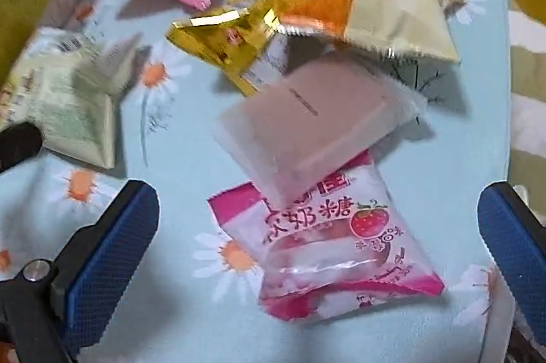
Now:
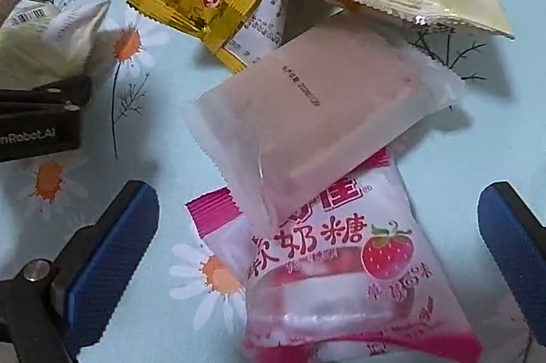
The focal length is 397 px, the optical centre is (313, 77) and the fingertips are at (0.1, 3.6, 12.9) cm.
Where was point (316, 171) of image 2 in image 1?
[315, 165]
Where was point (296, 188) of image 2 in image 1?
[300, 178]
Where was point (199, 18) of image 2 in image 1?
[223, 52]
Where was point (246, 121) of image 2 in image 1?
[261, 130]
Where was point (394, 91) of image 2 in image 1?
[374, 106]
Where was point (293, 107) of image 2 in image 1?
[298, 117]
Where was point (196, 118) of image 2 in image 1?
[220, 130]
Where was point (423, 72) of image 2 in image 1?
[395, 93]
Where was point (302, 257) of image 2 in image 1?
[304, 228]
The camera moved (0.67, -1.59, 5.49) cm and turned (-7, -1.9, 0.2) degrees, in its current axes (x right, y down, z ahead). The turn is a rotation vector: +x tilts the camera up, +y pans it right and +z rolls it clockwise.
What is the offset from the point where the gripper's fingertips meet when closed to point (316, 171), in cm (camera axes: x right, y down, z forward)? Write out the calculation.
In image 1: (315, 165)
Lens distortion: small
Without the rotation = (315, 165) rotated by (7, 1.9, -0.2) degrees = (328, 115)
Disparity in y = 115 - 171 = -56 px
Pixels from centre = 115 - 77 = 38 px
Depth = (focal length · move down - pixels from centre · move ahead) / disparity = (397 · (-1.59) - 38 · 5.49) / (-56) = (-631.23 - 208.62) / (-56) = -839.85 / (-56) = 15.0 cm
Right of the camera = (x - centre x) · depth / focal length = (316 - 313) · 15.0 / 397 = 0.1 cm
Down from the camera = (y - centre y) · depth / focal length = (171 - 77) · 15.0 / 397 = 3.6 cm
From the fingertips = (right, down, depth) - fingertips = (0.1, 3.6, 15.0) - (0.1, 3.6, 12.9) = (0.0, 0.0, 2.1) cm
If I closed now, would that point be between the fingertips? no
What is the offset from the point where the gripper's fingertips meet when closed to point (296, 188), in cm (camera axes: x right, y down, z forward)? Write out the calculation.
In image 1: (300, 178)
Lens distortion: small
Without the rotation = (300, 178) rotated by (7, 1.9, -0.2) degrees = (314, 128)
Disparity in y = 128 - 188 = -60 px
Pixels from centre = 128 - 77 = 51 px
Depth = (focal length · move down - pixels from centre · move ahead) / disparity = (397 · (-1.59) - 51 · 5.49) / (-60) = (-631.23 - 279.99) / (-60) = -911.22 / (-60) = 15.2 cm
Right of the camera ≈ -0.7 cm
Down from the camera ≈ 4.4 cm
From the fingertips = (right, down, depth) - fingertips = (-0.7, 4.4, 15.2) - (0.1, 3.6, 12.9) = (-0.8, 0.8, 2.3) cm
If I closed now, would that point be between the fingertips? no
